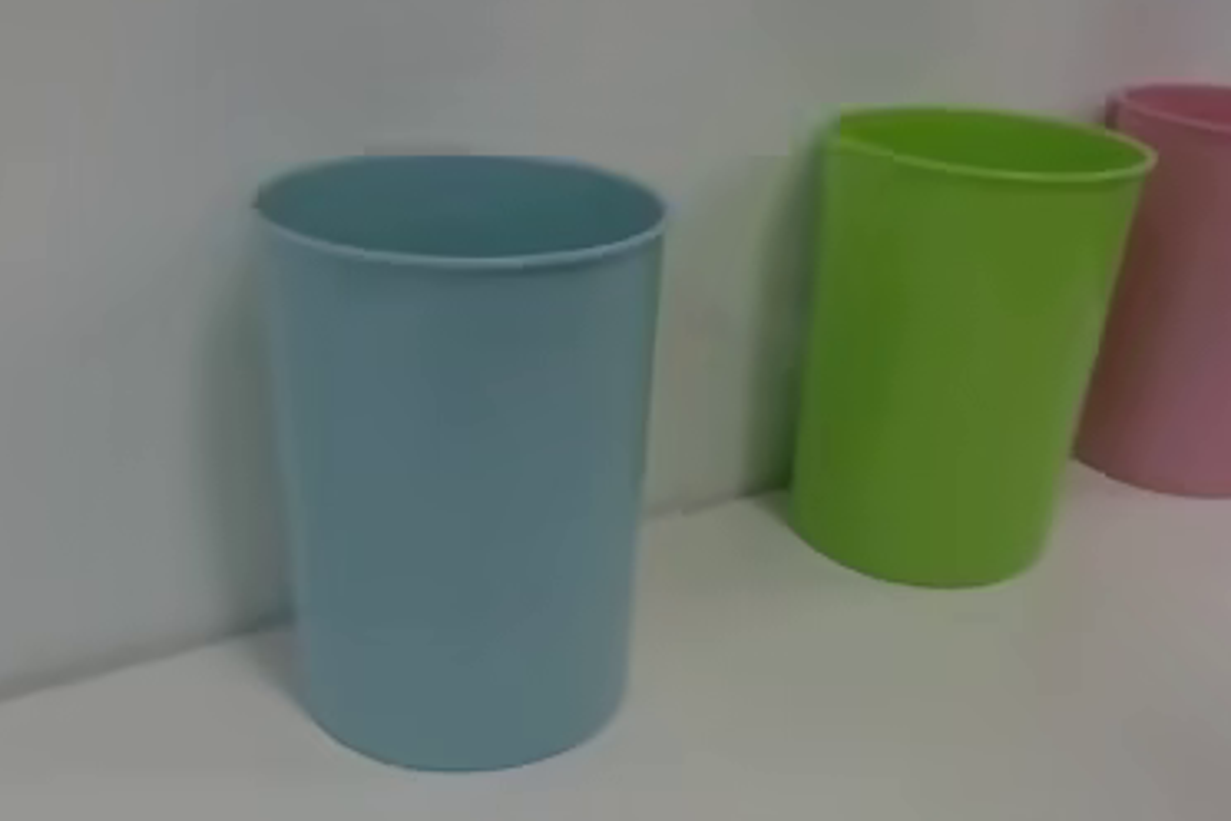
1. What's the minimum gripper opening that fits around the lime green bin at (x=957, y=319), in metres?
Around 0.144m across.
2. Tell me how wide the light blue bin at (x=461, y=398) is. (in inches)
Best guess: 5.6in.
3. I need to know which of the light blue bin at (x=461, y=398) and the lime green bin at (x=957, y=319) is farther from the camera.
It would be the lime green bin.
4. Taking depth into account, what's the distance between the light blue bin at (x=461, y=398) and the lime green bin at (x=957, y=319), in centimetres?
Around 28.7cm.
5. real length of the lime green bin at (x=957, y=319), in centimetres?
Estimated 26.7cm.
